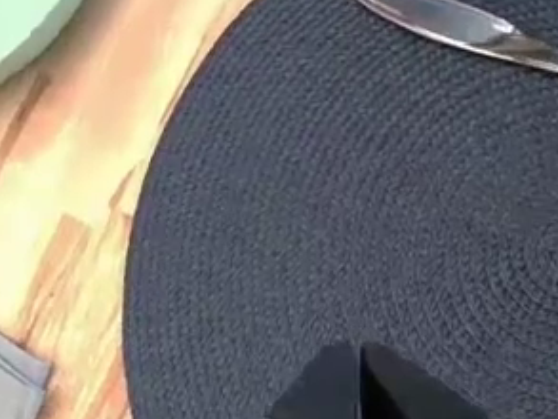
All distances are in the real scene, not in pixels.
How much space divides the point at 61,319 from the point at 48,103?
123 mm

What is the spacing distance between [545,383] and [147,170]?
0.669ft

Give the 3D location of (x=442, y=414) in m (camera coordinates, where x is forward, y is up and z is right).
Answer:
(0.072, -0.025, 0.020)

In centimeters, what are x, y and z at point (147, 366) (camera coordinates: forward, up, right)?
(27.4, -7.0, -5.9)

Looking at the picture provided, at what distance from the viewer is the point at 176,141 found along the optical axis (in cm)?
30.8

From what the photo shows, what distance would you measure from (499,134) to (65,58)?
0.239 meters

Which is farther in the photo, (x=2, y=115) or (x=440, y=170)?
(x=2, y=115)

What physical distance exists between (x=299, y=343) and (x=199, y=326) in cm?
4.8

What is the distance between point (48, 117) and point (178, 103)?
0.081 meters

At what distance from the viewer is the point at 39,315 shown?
0.306m

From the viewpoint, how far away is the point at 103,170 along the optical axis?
321 mm

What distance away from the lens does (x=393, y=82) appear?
10.91 inches

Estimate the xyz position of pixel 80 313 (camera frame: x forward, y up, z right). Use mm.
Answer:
(297, -50, -95)

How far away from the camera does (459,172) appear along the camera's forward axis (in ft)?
0.828

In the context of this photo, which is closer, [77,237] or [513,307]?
[513,307]

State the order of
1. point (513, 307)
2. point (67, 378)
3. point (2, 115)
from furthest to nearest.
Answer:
point (2, 115) → point (67, 378) → point (513, 307)

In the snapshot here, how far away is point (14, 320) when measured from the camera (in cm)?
31.0

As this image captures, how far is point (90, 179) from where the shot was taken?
0.322 metres

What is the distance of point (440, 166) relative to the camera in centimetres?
25.6

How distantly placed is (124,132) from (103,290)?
8.2 centimetres

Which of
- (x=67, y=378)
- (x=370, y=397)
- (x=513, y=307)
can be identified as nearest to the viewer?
(x=370, y=397)

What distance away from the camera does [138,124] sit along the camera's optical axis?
0.322 meters

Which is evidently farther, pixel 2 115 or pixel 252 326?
pixel 2 115
